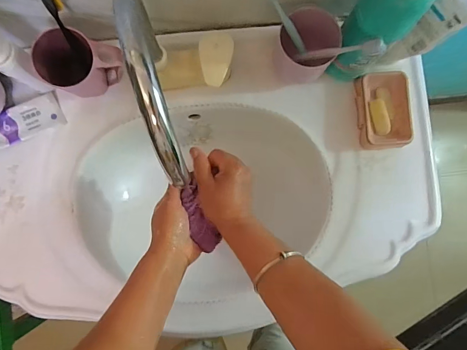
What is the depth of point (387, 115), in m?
0.527
